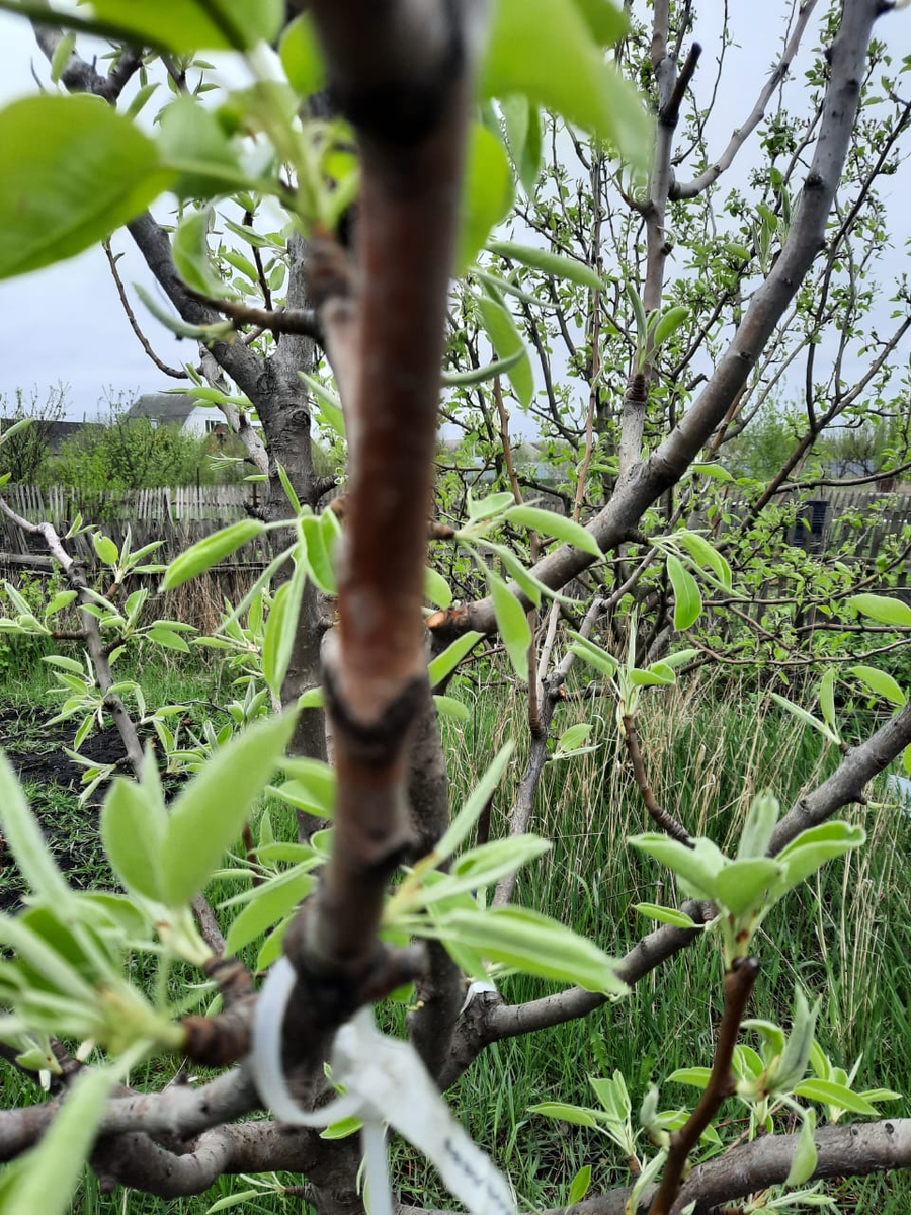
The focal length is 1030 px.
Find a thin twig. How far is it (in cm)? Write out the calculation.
Pixel: (135, 322)
Opposite edges: (103, 242), (172, 378)
Size in the image = √((172 − 103)² + (378 − 242)²) = 153 px
True size ≈ 27.0 cm
Distance = focal length × true size ÷ size in the image = 1030 × 27.0 ÷ 153 = 181.8 cm
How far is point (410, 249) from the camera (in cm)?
51.7
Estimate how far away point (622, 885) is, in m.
2.47
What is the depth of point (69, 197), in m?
0.59
